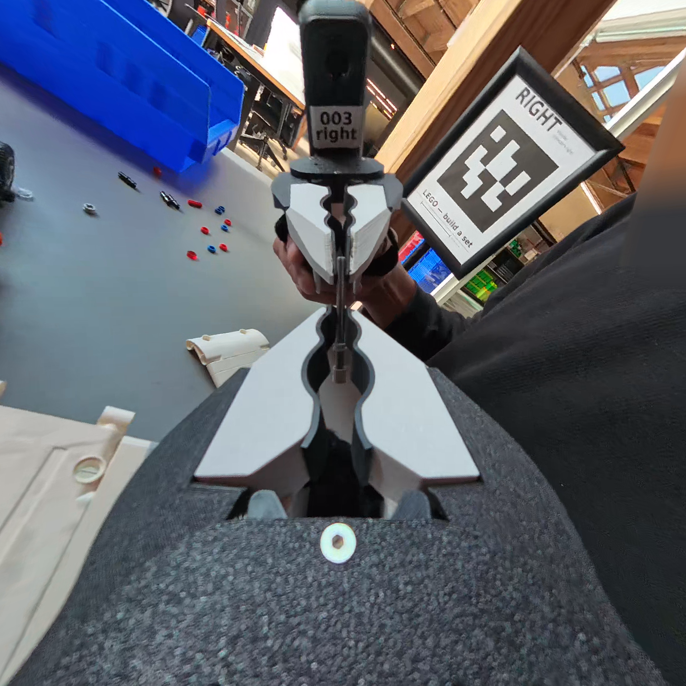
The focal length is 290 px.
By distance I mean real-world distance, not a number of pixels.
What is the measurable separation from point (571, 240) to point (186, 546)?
0.386 metres

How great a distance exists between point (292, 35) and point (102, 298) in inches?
163.12

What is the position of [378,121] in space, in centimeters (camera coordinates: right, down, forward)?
(60.7, -381.9, 496.6)

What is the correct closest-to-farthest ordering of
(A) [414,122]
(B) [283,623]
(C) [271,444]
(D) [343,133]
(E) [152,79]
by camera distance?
(B) [283,623] < (C) [271,444] < (D) [343,133] < (E) [152,79] < (A) [414,122]

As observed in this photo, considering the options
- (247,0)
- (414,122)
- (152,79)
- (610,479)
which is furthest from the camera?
(247,0)

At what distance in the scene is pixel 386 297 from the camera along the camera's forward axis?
32.5 cm

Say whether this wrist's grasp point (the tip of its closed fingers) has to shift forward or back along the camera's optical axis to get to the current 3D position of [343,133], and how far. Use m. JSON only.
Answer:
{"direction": "forward", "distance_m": 0.073}

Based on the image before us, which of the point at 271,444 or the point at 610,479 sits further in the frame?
the point at 610,479

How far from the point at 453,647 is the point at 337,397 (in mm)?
227

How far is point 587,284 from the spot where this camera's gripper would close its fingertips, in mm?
195

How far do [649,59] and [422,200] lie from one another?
12.310 ft

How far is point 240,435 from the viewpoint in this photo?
0.073 metres

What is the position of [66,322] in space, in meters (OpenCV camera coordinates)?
(-0.156, -0.012, 0.162)

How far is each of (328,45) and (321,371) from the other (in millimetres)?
207

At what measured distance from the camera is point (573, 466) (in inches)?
6.31

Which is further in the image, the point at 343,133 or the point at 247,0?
the point at 247,0

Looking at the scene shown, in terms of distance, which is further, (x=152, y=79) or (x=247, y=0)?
(x=247, y=0)

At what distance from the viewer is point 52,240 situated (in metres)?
0.190

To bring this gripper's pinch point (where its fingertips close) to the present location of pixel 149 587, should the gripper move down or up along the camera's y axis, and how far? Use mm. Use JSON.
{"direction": "down", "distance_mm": 52}

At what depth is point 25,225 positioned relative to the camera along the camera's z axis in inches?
7.27

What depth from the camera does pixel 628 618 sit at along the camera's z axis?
12.0 centimetres

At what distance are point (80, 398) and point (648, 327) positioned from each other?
0.315m

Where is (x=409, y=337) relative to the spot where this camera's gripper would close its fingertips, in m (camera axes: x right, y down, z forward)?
(0.079, 0.008, 0.187)

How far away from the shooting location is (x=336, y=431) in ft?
0.775

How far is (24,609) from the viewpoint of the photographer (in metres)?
0.062

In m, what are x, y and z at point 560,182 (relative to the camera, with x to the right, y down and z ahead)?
(0.380, -0.280, 0.502)

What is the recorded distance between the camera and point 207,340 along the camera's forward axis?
204 mm
